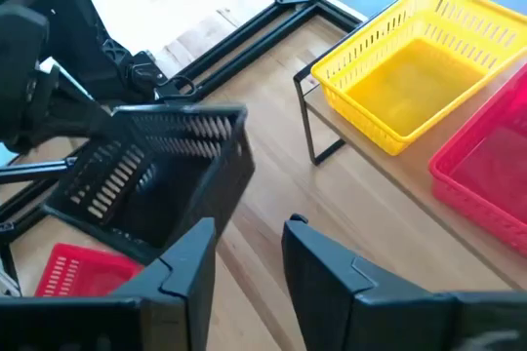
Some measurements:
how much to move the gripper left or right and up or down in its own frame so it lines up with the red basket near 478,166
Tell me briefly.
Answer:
Shift 22.1 cm right and 3.4 cm down.
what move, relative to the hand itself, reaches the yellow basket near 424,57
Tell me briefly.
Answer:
About 20.7 cm right, 5.8 cm up and 26.2 cm forward.
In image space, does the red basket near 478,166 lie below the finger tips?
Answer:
No.
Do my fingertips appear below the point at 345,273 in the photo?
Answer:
No.
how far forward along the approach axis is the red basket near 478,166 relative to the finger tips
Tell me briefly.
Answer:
That'd be 17.0 cm.
